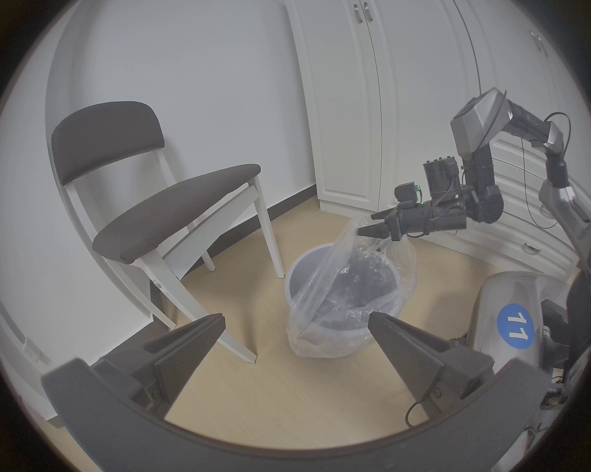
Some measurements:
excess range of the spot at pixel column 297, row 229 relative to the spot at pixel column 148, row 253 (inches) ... 30.5
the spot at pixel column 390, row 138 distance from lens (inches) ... 21.3
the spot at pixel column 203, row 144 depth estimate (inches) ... 24.4
